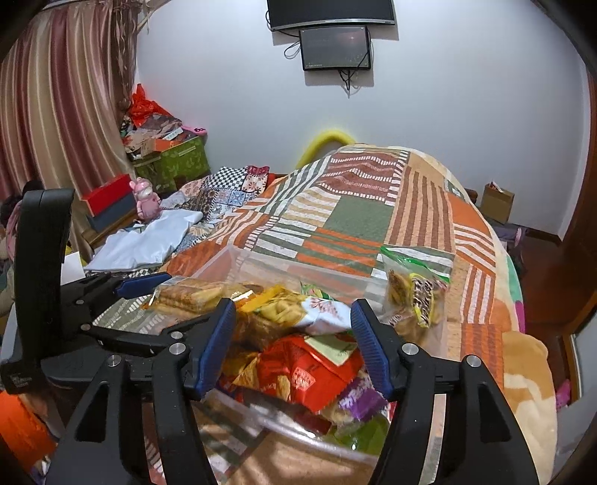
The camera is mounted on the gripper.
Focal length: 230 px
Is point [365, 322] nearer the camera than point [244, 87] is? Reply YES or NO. YES
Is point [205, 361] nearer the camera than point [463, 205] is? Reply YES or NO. YES
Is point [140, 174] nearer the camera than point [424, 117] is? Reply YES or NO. NO
